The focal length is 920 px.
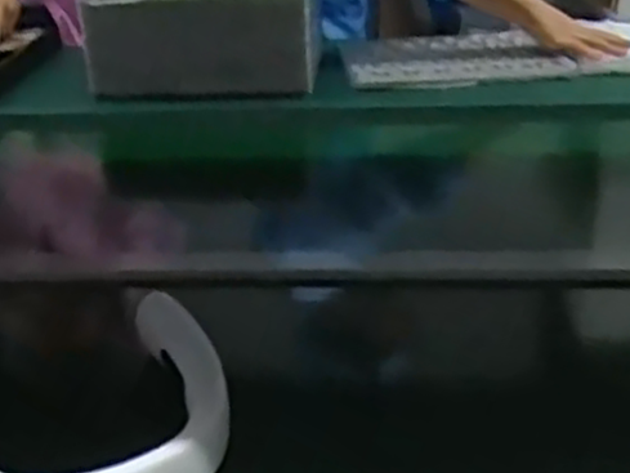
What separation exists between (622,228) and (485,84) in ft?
1.780

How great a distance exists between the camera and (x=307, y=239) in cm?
154.2

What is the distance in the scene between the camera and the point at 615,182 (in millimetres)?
1687

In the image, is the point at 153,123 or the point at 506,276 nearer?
the point at 506,276

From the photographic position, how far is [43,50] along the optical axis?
60.23 inches

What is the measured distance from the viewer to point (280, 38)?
1318mm

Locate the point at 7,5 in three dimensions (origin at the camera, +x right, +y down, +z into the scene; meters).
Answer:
(-0.523, -0.392, 1.554)

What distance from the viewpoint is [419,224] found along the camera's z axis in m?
1.611

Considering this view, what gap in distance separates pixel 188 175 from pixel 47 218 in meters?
0.511

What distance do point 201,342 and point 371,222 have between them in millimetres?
958

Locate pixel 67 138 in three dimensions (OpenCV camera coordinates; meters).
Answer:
(-0.456, -0.181, 1.684)

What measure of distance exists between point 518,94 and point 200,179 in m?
0.494

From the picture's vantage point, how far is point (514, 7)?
4.636 feet

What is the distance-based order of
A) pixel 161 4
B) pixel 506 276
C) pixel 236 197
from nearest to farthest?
1. pixel 506 276
2. pixel 161 4
3. pixel 236 197

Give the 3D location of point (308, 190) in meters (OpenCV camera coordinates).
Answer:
(-0.011, -0.074, 1.479)

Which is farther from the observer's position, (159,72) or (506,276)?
(159,72)

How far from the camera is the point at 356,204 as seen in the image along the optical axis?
60.48 inches

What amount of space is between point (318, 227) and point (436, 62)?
0.330 m

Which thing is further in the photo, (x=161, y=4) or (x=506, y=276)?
(x=161, y=4)

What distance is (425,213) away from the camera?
5.260 feet

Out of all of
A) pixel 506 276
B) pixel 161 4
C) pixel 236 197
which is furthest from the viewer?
pixel 236 197

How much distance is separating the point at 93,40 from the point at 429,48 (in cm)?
53.4

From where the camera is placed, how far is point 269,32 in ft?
4.344
